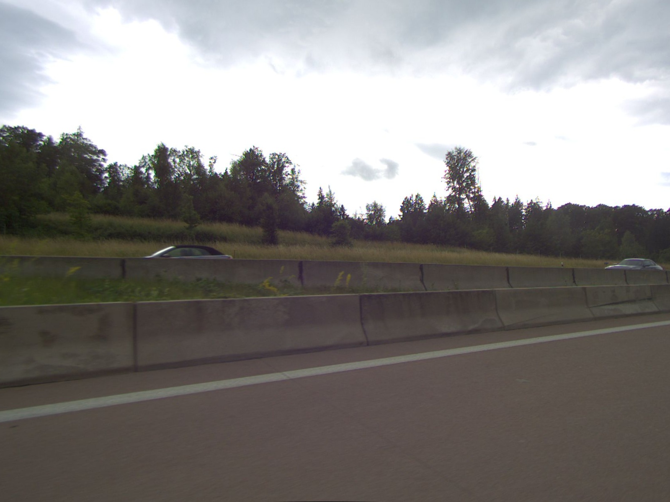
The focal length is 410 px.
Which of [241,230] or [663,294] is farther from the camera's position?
[241,230]

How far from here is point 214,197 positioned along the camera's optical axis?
4947cm

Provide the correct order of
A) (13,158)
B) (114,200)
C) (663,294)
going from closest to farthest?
(663,294)
(13,158)
(114,200)

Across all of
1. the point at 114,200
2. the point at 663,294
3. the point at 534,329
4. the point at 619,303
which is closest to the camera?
the point at 534,329

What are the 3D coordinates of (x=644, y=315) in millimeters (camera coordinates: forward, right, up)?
(10753, 7976, -1604)

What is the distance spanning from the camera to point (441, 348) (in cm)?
652

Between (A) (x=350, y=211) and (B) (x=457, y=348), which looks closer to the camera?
(B) (x=457, y=348)

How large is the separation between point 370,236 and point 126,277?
58.8m

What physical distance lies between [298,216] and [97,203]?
24.5m

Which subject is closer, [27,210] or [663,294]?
[663,294]

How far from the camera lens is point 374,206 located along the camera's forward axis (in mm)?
74258

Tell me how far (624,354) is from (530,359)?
1678mm

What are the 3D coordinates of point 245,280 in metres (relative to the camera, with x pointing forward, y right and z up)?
(7.99, -1.75, -0.55)

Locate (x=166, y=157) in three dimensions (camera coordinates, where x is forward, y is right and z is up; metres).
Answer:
(55.74, -22.97, 12.18)

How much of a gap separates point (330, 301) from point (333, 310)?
16 centimetres

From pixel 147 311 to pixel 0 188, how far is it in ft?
132

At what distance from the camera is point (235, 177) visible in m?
54.4

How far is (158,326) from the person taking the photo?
17.6ft

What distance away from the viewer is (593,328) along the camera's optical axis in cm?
870

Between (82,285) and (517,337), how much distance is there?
735cm

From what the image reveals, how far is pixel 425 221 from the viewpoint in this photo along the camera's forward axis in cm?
7407

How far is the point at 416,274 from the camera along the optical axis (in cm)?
1078

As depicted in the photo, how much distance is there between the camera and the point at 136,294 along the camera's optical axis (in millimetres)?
5920
